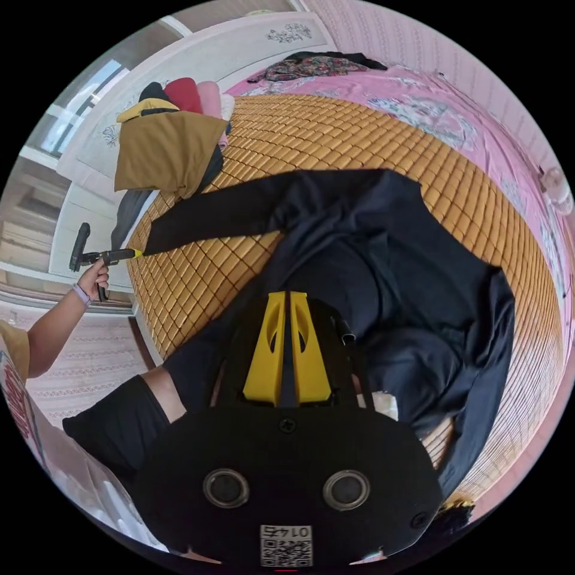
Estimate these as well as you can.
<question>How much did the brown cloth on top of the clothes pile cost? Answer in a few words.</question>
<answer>Can't tell from the photo.</answer>
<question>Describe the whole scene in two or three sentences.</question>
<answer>A dark long-sleeved garment is spread out on a tan woven mat, with a pile of colourful clothes near the mat's edge. A black gripper with yellow jaws is in the foreground, and a person's hand on the left holds another black and yellow tool at the end of a sleeve. Pink fabric and pale pink walls surround the mat.</answer>
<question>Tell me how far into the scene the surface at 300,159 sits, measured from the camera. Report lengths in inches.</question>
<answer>9.9</answer>
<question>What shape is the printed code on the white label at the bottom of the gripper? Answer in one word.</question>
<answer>Square</answer>
